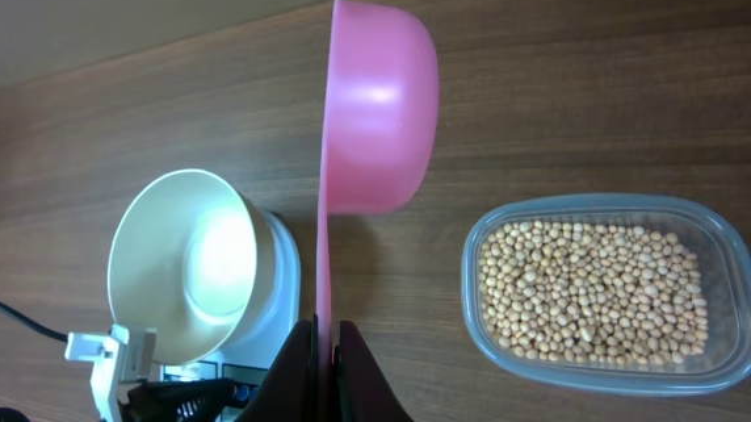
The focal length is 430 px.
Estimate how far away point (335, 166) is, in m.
0.108
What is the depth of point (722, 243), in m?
0.251
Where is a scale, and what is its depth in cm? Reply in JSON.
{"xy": [242, 360], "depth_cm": 40.7}
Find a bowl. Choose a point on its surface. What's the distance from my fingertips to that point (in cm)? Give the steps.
Where the fingertips would meet: pixel (325, 341), depth ≈ 9.5 cm
Bowl: pixel (714, 370), depth ≈ 24.1 cm
Forward = object depth - fingertip depth = 24.1 - 9.5 = 14.6 cm
Right of the fingertips ≈ 22.2 cm
Down from the fingertips ≈ 7.1 cm
Straight-line distance = √(forward² + right² + down²) = √(14.6² + 22.2² + 7.1²) = 27.5 cm
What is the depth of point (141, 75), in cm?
63.2
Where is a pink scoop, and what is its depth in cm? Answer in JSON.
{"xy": [381, 91], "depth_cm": 10.3}
